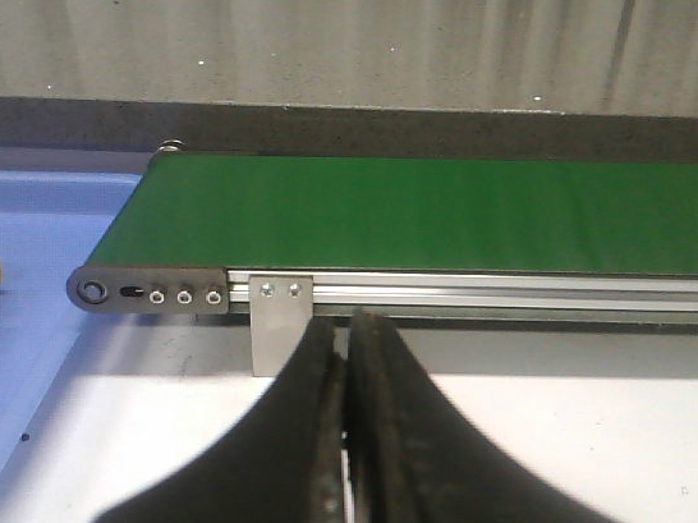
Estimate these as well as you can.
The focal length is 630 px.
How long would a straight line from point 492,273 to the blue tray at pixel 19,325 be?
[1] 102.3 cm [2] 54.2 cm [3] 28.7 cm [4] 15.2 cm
[3]
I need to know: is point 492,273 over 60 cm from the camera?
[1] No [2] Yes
[1]
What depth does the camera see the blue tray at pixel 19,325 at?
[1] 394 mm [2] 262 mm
[1]
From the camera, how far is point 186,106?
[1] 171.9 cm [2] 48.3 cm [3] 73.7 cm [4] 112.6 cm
[2]
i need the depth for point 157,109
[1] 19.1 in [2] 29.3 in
[1]
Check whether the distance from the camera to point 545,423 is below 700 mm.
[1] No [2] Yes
[2]
